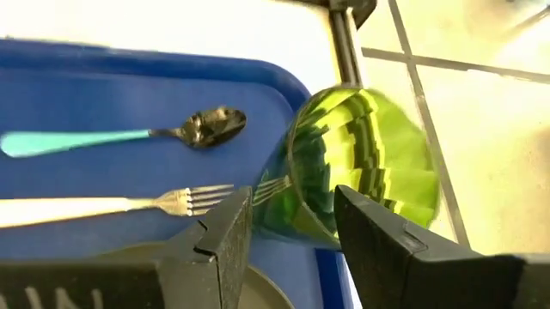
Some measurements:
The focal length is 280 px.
The distance between the camera and point (527, 128) comes out to 1.83 m.
The depth of point (428, 115) is 1.61 m.
The estimated distance from point (527, 128) to point (388, 29) is 1.14 m.
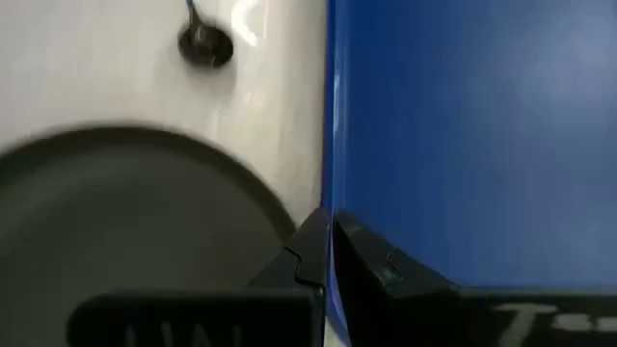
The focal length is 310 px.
The distance between the camera and point (411, 98) comes out to 0.27 m.
The depth of point (519, 251) is 0.25 m.
The estimated distance from point (537, 41) to point (592, 195) is 0.15 m.
